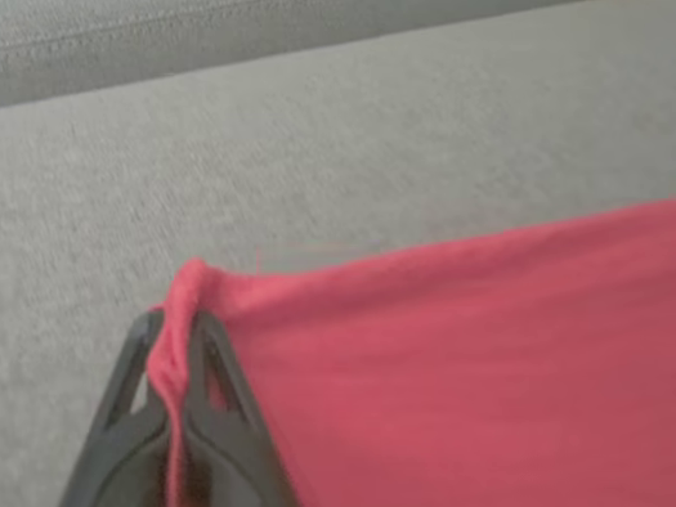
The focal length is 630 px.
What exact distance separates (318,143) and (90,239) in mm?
87

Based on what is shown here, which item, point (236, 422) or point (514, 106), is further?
point (514, 106)

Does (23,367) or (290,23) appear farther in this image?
(290,23)

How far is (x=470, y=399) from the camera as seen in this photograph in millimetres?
142

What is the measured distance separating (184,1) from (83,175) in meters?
0.24

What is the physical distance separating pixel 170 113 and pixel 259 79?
0.04 metres

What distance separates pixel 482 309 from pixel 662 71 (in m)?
0.17

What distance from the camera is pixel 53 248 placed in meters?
0.17

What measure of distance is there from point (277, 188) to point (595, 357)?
0.10 metres

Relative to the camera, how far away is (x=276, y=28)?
0.42 m

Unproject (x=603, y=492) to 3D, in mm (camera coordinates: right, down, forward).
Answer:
(50, 46, 134)

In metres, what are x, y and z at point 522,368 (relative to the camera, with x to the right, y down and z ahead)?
(0.039, 0.025, 0.150)

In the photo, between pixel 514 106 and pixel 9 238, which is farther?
pixel 514 106

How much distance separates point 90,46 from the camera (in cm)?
37.0

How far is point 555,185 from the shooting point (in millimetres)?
210

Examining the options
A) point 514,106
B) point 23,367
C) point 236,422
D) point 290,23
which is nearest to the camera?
point 236,422

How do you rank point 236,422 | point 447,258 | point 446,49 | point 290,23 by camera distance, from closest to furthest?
point 236,422
point 447,258
point 446,49
point 290,23

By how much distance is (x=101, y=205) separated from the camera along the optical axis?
188 mm

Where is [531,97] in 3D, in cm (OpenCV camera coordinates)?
(6.8, -5.7, 25.5)

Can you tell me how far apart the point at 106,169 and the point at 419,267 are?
111mm

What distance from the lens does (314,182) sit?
204 mm

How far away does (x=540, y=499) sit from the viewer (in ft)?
0.43

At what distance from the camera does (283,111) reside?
0.24 metres
